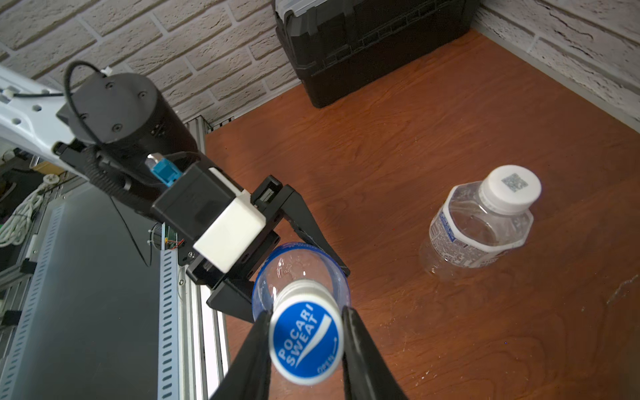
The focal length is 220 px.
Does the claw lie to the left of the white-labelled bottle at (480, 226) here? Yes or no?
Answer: Yes.
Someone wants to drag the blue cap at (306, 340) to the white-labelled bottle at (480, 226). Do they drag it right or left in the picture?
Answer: right
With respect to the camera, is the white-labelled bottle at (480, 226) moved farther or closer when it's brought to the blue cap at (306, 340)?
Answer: closer
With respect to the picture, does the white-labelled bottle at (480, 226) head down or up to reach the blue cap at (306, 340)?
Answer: down
